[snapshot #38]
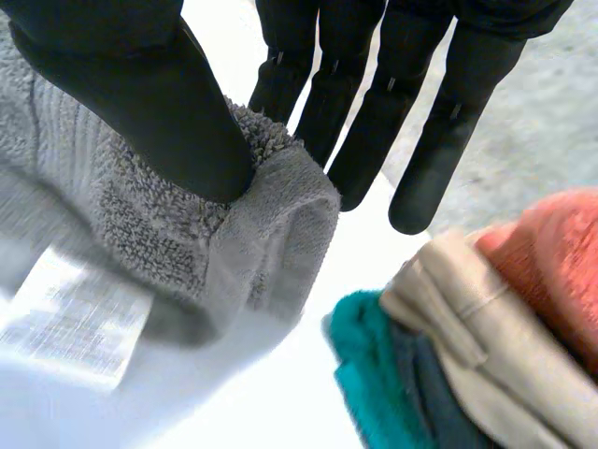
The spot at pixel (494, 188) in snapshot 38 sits 52.5 cm from the camera.
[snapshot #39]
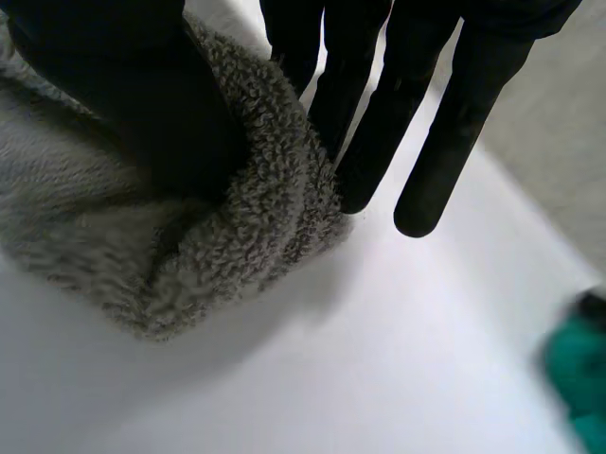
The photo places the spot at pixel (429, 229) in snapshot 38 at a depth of 58.0 cm.
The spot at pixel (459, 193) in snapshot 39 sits 39.8 cm from the camera.
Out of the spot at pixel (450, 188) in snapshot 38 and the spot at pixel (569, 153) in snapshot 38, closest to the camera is the spot at pixel (569, 153) in snapshot 38.
